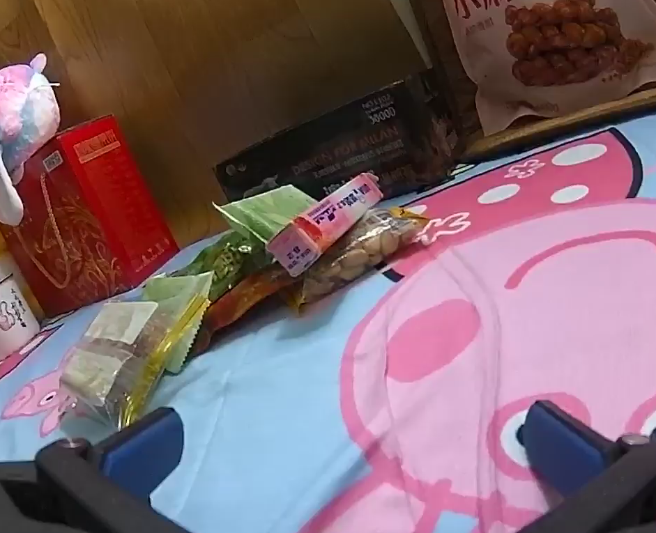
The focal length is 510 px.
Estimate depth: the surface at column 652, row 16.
From the lens, the surface at column 652, row 16 is about 36.3cm away.
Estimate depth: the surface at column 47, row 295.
From the lens, the surface at column 47, row 295 is about 63.1cm away.
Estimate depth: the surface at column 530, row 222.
From the lens, the surface at column 530, row 222 is about 26.3cm away.
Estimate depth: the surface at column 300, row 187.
From the lens, the surface at column 300, row 187 is about 40.1cm away.
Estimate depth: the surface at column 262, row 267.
From the lens, the surface at column 262, row 267 is about 32.5cm away.
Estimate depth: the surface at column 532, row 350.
From the lens, the surface at column 532, row 350 is about 17.5cm away.
